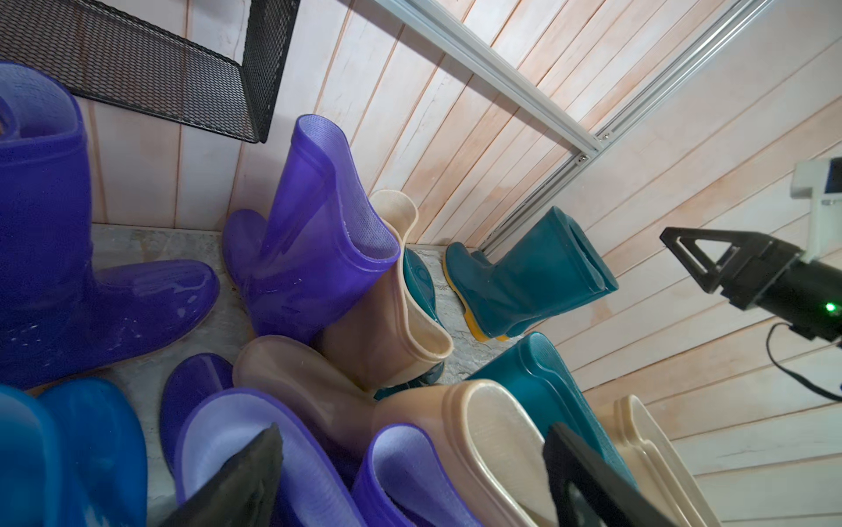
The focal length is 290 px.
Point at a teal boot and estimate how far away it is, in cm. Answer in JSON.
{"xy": [551, 275], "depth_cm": 52.7}
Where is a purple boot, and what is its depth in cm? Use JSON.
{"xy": [83, 319], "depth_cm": 25.4}
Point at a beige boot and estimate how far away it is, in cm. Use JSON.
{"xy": [384, 343], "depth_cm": 25.9}
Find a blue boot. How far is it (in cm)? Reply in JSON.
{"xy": [71, 438], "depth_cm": 23.7}
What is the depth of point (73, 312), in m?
0.240
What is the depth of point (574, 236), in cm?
55.9
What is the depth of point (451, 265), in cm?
69.4
